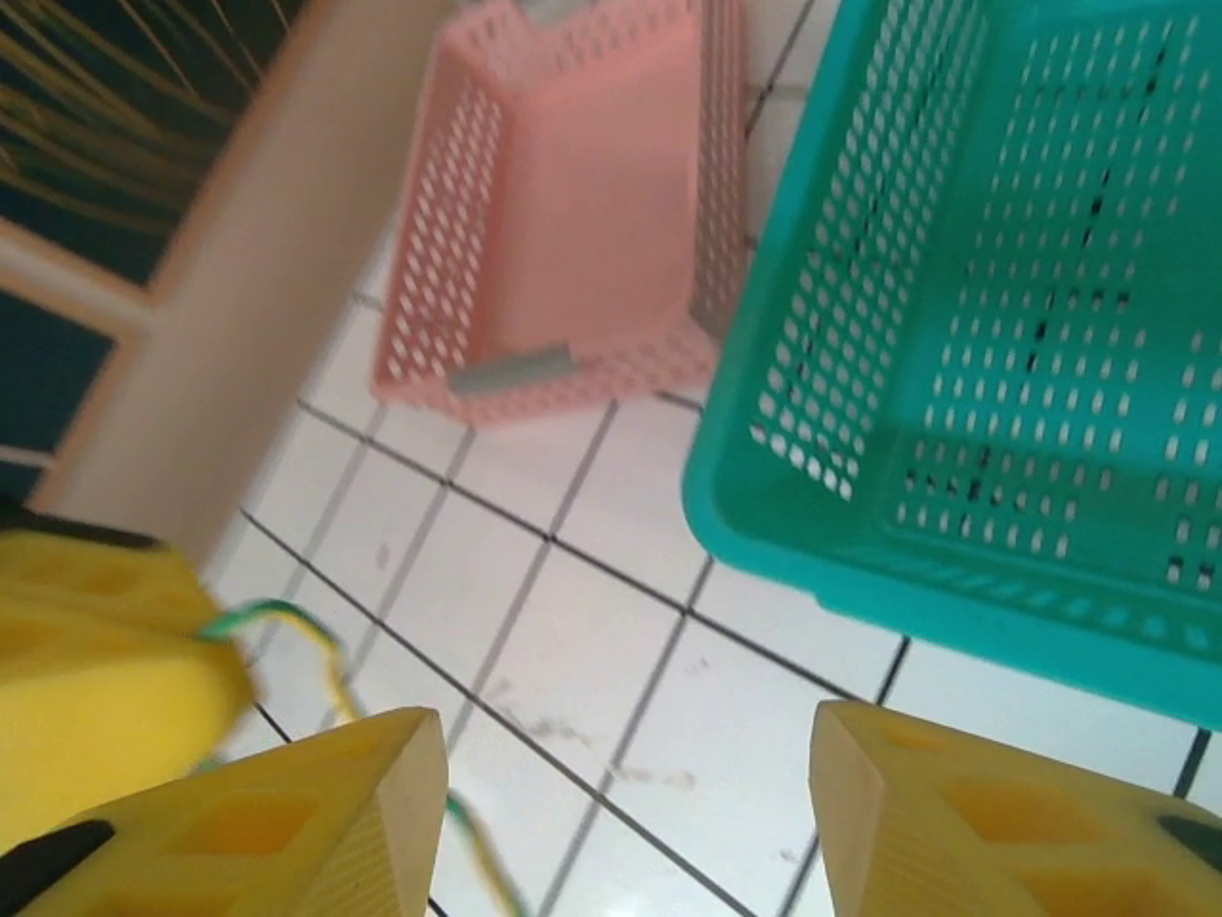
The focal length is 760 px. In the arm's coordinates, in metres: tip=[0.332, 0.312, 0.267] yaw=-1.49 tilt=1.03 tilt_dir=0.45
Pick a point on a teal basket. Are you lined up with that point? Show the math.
Teal basket: at (961, 438)
Spot straight below the gripper: (967, 802)
Offset right in the image ≈ 0.030 m
Offset up in the image ≈ 0.143 m
Image right, in the arm's axes = (cos(yaw), sin(yaw)) = (cos(-1.49), sin(-1.49)) = (0.081, -0.997)
Image up, in the arm's axes = (-sin(yaw), cos(yaw)) = (0.997, 0.081)
Move = offset right × image right + offset up × image up = 0.030 × (0.081, -0.997) + 0.143 × (0.997, 0.081) = (0.145, -0.018) m
Target = tip + move = (0.332, 0.312) + (0.145, -0.018) = (0.477, 0.294) m
Distance to move = √(0.145² + (-0.018)²) = 0.146 m
Lined up (within 0.02 m)? 0.146 ≥ 0.02, so no
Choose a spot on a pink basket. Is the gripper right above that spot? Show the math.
Pink basket: at (569, 262)
Spot straight below the gripper: (967, 802)
Offset right in the image ≈ -0.172 m
Offset up in the image ≈ 0.330 m
Image right, in the arm's axes = (cos(yaw), sin(yaw)) = (cos(-1.49), sin(-1.49)) = (0.081, -0.997)
Image up, in the arm's axes = (-sin(yaw), cos(yaw)) = (0.997, 0.081)
Move = offset right × image right + offset up × image up = -0.172 × (0.081, -0.997) + 0.330 × (0.997, 0.081) = (0.315, 0.198) m
Target = tip + move = (0.332, 0.312) + (0.315, 0.198) = (0.647, 0.510) m
Distance to move = √(0.315² + 0.198²) = 0.372 m
Lined up (within 0.02 m)? 0.372 ≥ 0.02, so no
